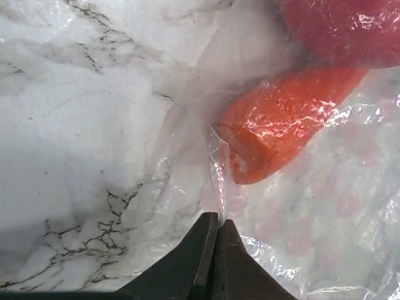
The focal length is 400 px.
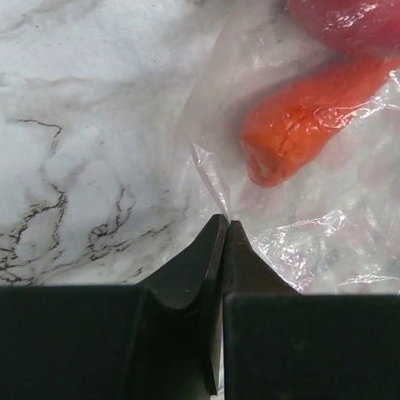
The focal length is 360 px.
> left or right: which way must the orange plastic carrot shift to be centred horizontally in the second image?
left
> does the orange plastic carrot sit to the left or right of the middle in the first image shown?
right
